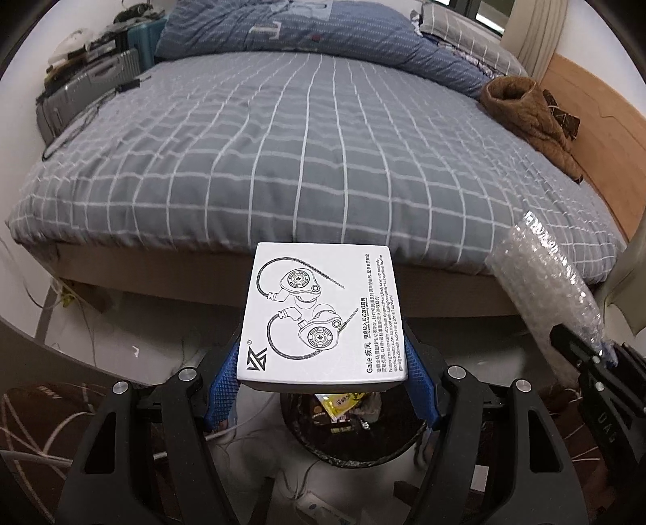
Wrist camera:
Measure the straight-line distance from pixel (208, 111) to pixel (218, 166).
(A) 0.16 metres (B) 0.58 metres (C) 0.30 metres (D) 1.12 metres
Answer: (A)
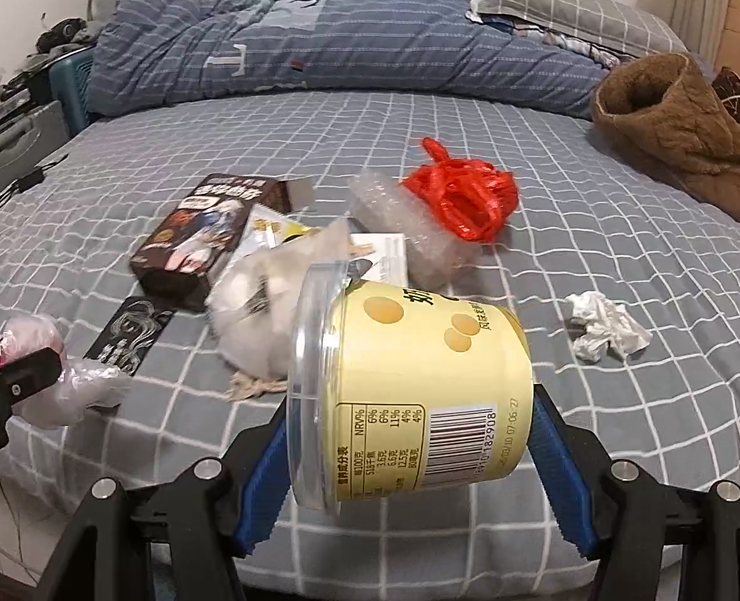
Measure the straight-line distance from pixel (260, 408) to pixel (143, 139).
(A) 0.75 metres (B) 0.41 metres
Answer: (A)
